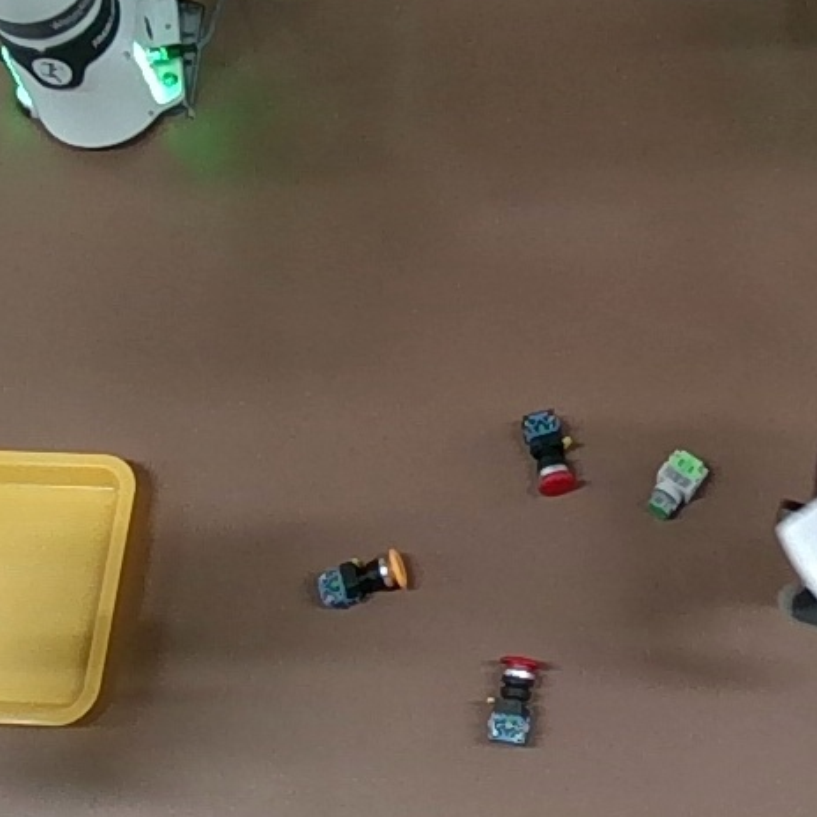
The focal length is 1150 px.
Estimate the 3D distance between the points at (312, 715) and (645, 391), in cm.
45.4
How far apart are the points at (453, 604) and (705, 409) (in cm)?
32.0
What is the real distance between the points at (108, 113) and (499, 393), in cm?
52.8
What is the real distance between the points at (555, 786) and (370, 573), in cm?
26.1
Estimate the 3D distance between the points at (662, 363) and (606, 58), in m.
0.379
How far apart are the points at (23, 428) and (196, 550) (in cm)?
23.1
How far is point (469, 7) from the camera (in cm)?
133.4
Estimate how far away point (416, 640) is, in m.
1.082
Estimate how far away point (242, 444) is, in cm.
115.9
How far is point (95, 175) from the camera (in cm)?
127.1
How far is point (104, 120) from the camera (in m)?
1.239
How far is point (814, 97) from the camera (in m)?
1.289
